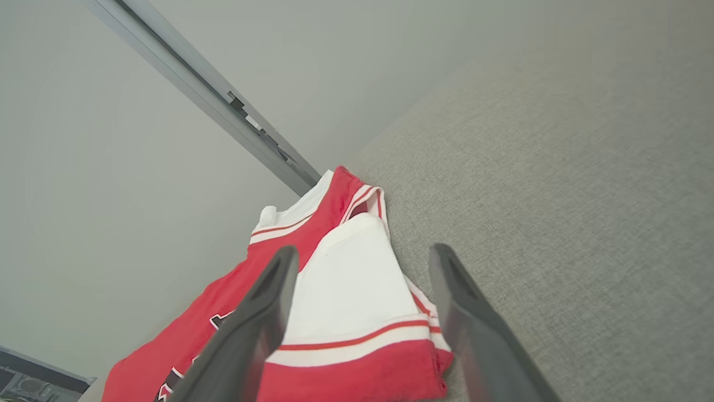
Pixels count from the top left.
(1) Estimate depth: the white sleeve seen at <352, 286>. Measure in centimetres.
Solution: Looks like 22.3 cm.
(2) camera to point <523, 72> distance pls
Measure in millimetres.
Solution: It's 306 mm away.
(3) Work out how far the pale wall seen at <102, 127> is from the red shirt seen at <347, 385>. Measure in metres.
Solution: That's roughly 0.682 m.
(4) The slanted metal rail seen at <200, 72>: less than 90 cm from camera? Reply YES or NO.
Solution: YES
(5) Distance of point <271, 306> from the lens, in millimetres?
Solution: Somewhere near 80 mm.
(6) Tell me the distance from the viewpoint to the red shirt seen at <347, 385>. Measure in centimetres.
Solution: Roughly 17.2 cm.
